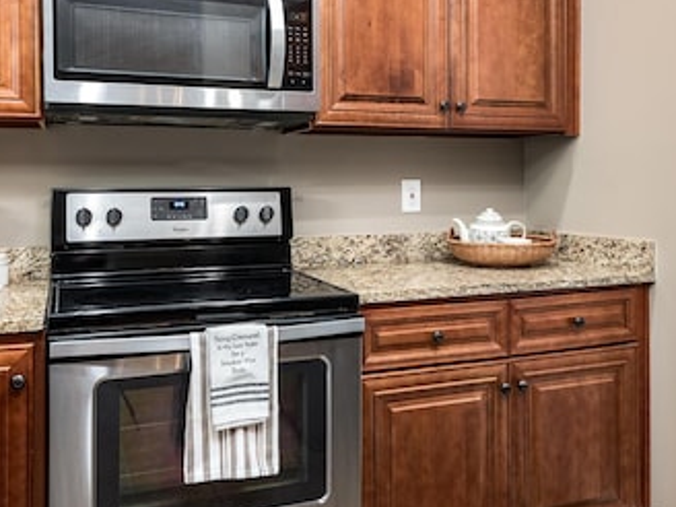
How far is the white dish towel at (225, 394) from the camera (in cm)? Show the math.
Endpoints: (231, 324), (231, 481)
Actual size ≈ 37.2 cm
Apparent size = 481 - 324 = 157 px
Focal length ≈ 670 px
Depth = focal length · actual size / apparent size = 670 · 37.2 / 157 = 158.8 cm
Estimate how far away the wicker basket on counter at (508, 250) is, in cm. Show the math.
Endpoints: (447, 250), (557, 246)
Actual size ≈ 36.5 cm
Apparent size = √((557 - 447)² + (250 - 246)²) = 110 px
Depth = focal length · actual size / apparent size = 670 · 36.5 / 110 = 222.3 cm
